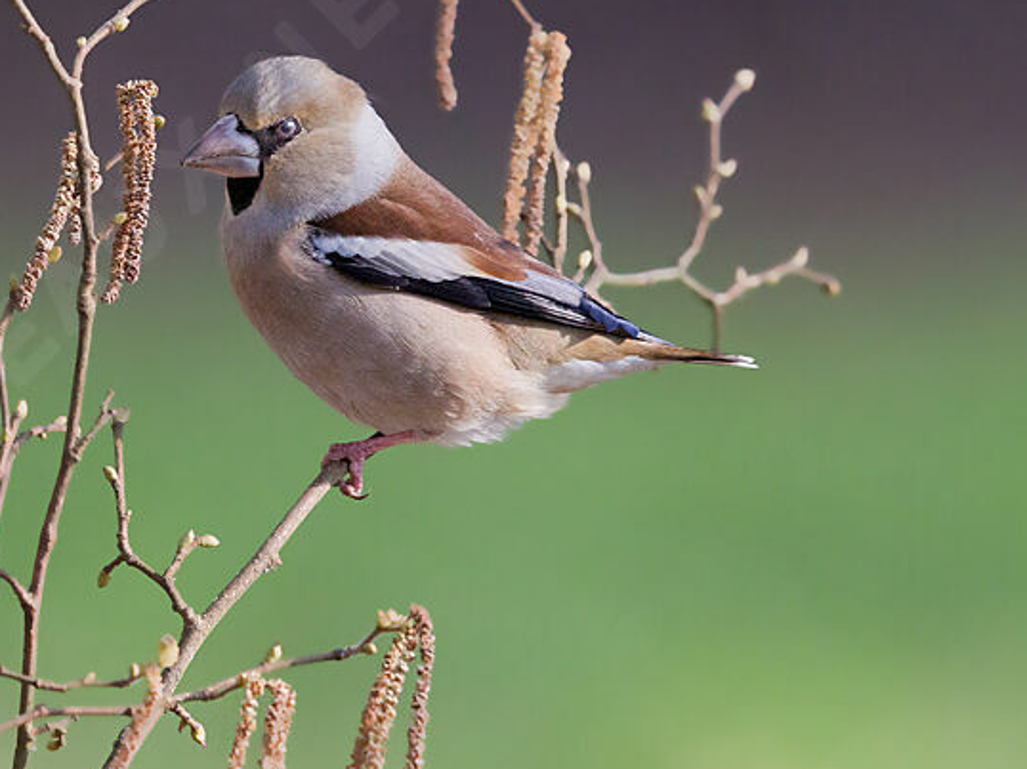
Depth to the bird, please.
The depth is 85.4cm.
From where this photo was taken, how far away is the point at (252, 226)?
Roughly 84.4cm from the viewpoint.
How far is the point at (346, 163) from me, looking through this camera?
83.9cm, roughly.
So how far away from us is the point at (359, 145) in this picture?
It's about 84.5cm away.
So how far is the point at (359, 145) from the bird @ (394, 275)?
I get 4.3cm.
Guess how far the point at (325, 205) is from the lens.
Approximately 84.7cm.
